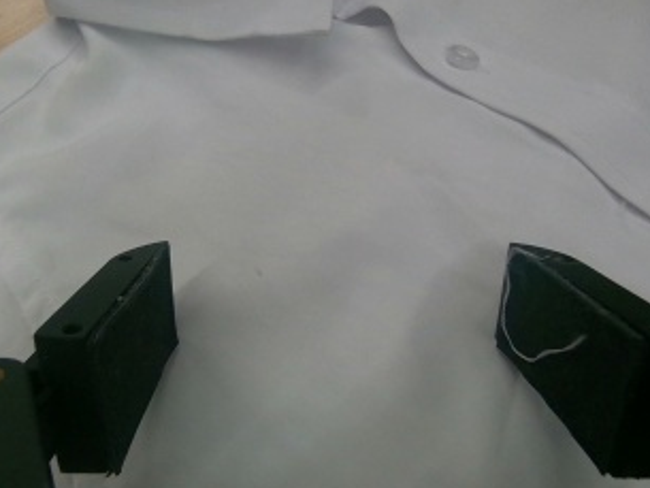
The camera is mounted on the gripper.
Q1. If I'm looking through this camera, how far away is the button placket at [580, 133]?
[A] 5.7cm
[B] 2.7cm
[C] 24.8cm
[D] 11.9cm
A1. [D]

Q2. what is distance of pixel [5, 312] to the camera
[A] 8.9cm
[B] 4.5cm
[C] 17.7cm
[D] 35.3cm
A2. [A]

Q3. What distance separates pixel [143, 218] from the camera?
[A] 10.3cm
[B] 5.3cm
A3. [A]

